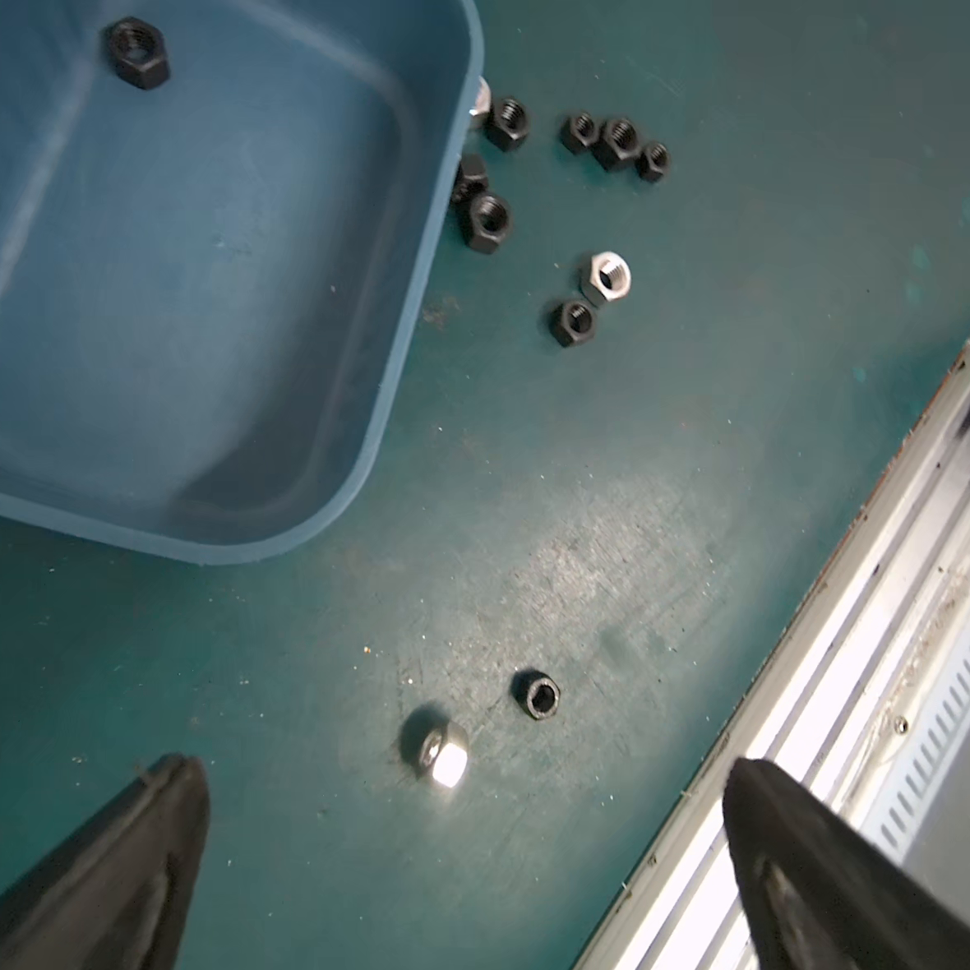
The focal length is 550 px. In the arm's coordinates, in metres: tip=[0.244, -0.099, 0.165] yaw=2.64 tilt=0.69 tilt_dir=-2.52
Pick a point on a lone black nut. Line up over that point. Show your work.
Lone black nut: at (534, 692)
Where the gripper would land: (349, 654)
Offset right in the image ≈ 0.088 m
Offset up in the image ≈ -0.021 m
Image right, in the arm's axes = (cos(yaw), sin(yaw)) = (cos(2.64), sin(2.64)) = (-0.877, 0.481)
Image up, in the arm's axes = (-sin(yaw), cos(yaw)) = (-0.481, -0.877)
Move = offset right · image right + offset up · image up = 0.088 · (-0.877, 0.481) + (-0.021) · (-0.481, -0.877) = (-0.067, 0.061) m
New position = tip + move = (0.244, -0.099) + (-0.067, 0.061) = (0.177, -0.038) m
Length of the move = √((-0.067)² + 0.061²) = 0.091 m
Lined up before moving (within 0.02 m)? 0.091 ≥ 0.02, so no
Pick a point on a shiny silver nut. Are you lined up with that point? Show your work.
Shiny silver nut: at (436, 750)
Where the gripper would land: (349, 654)
Offset right in the image ≈ 0.038 m
Offset up in the image ≈ -0.040 m
Image right, in the arm's axes = (cos(yaw), sin(yaw)) = (cos(2.64), sin(2.64)) = (-0.877, 0.481)
Image up, in the arm's axes = (-sin(yaw), cos(yaw)) = (-0.481, -0.877)
Move = offset right · image right + offset up · image up = 0.038 · (-0.877, 0.481) + (-0.040) · (-0.481, -0.877) = (-0.014, 0.053) m
New position = tip + move = (0.244, -0.099) + (-0.014, 0.053) = (0.230, -0.046) m
Length of the move = √((-0.014)² + 0.053²) = 0.055 m
Lined up (within 0.02 m)? 0.055 ≥ 0.02, so no
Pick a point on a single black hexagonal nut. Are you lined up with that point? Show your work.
Single black hexagonal nut: at (136, 51)
Where the gripper would land: (349, 654)
Offset right in the image ≈ -0.095 m
Offset up in the image ≈ 0.236 m
Image right, in the arm's axes = (cos(yaw), sin(yaw)) = (cos(2.64), sin(2.64)) = (-0.877, 0.481)
Image up, in the arm's axes = (-sin(yaw), cos(yaw)) = (-0.481, -0.877)
Move = offset right · image right + offset up · image up = -0.095 · (-0.877, 0.481) + 0.236 · (-0.481, -0.877) = (-0.030, -0.253) m
New position = tip + move = (0.244, -0.099) + (-0.030, -0.253) = (0.214, -0.352) m
Length of the move = √((-0.030)² + (-0.253)²) = 0.255 m
Lined up (within 0.02 m)? 0.255 ≥ 0.02, so no
